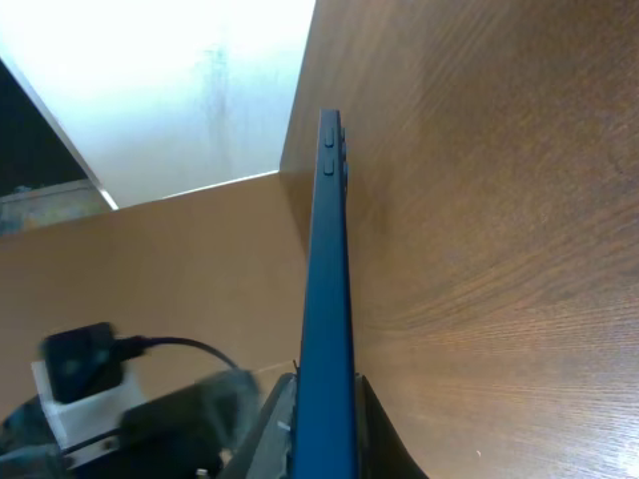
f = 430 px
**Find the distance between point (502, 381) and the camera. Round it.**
0.35 m

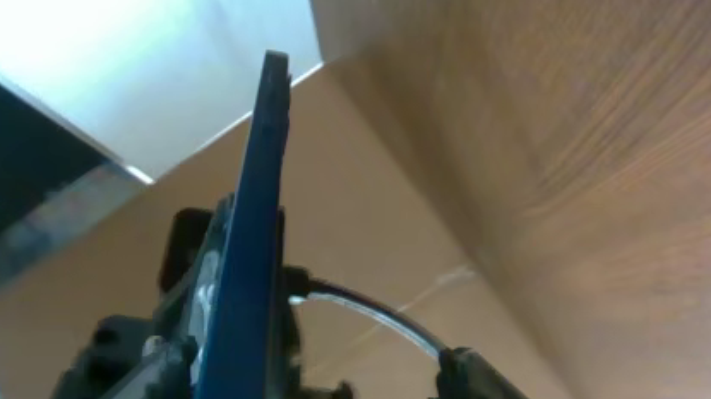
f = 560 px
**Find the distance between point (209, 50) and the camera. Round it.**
0.74 m

